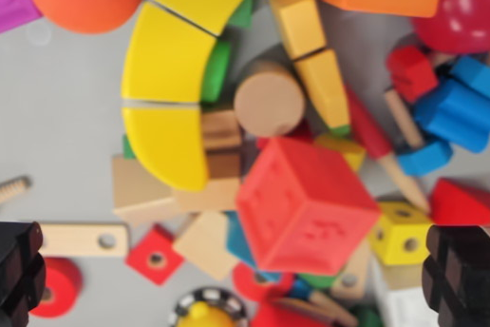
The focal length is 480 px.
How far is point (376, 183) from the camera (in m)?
0.355
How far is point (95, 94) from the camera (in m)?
0.329
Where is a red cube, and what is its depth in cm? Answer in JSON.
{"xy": [307, 210], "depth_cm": 25.0}
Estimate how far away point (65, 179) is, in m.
0.347
